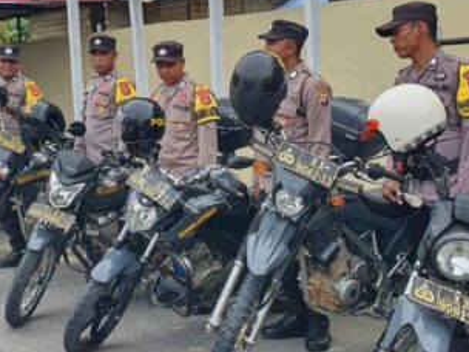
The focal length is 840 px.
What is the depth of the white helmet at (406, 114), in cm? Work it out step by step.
Edges: (367, 118), (447, 118)
Actual span ~ 30.1 cm
Span in pixels = 447 - 367 = 80 px
Depth = focal length * actual span / span in pixels = 840 * 30.1 / 80 = 316.1 cm
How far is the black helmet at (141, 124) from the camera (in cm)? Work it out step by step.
Edges: (116, 121), (165, 121)
Actual span ~ 26.4 cm
Span in pixels = 165 - 116 = 49 px
Depth = focal length * actual span / span in pixels = 840 * 26.4 / 49 = 452.6 cm
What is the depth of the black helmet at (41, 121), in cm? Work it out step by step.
Edges: (20, 121), (65, 121)
Actual span ~ 31.0 cm
Span in pixels = 65 - 20 = 45 px
Depth = focal length * actual span / span in pixels = 840 * 31.0 / 45 = 578.7 cm
